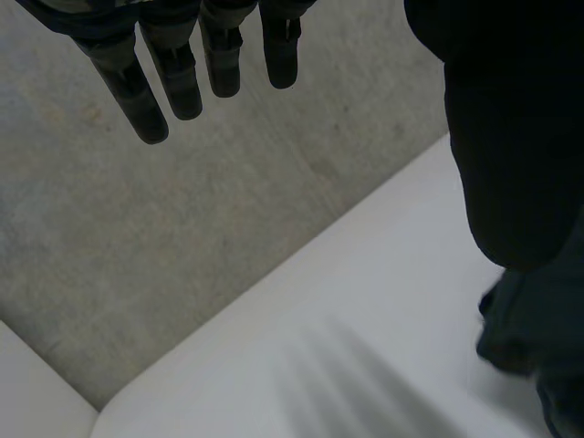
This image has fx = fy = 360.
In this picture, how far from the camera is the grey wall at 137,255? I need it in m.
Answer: around 0.63 metres
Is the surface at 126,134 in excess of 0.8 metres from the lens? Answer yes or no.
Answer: no
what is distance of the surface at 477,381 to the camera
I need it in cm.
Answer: around 25 centimetres
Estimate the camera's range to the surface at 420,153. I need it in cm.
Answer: around 76 centimetres
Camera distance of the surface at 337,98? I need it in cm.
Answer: around 70 centimetres
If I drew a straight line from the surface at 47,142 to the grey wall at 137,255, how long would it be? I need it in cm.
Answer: around 23 centimetres
